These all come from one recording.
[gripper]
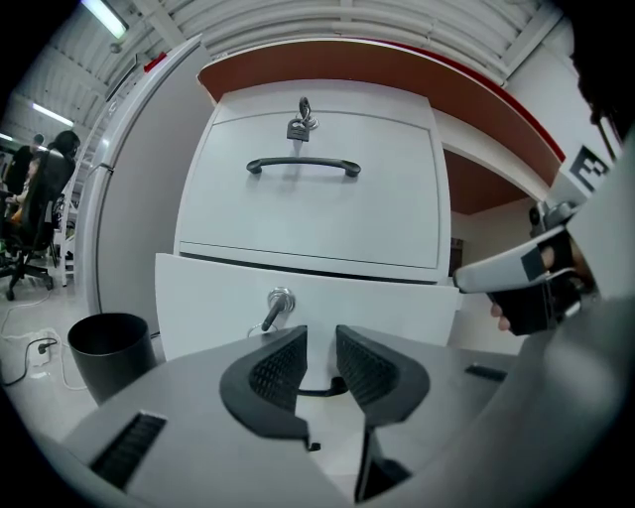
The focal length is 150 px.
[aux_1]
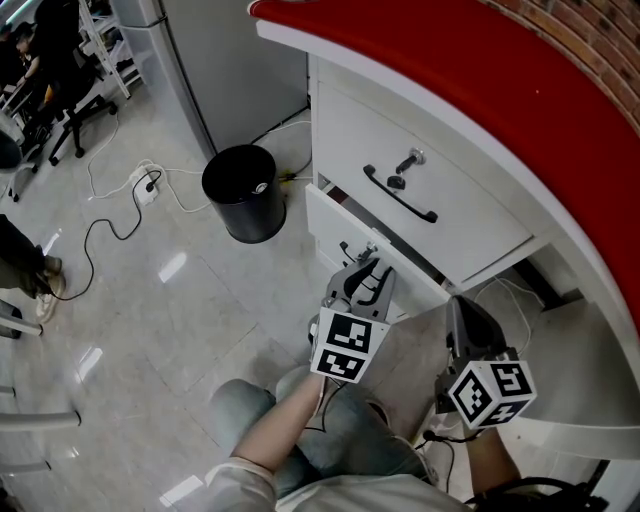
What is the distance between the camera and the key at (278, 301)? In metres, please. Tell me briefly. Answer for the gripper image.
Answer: That's 0.107 m.
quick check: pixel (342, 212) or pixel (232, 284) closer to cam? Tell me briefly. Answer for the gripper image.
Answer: It looks like pixel (232, 284) is nearer.
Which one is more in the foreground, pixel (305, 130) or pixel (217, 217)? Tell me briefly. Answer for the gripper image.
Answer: Pixel (305, 130) is in front.
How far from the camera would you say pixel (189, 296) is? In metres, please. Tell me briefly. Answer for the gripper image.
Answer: Approximately 0.114 m.
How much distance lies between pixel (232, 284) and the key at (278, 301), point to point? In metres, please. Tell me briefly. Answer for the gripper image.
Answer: Roughly 0.043 m.
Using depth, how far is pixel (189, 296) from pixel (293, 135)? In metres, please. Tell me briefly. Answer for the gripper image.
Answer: I get 0.181 m.
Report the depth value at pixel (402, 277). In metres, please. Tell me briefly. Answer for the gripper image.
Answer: It's 0.132 m away.
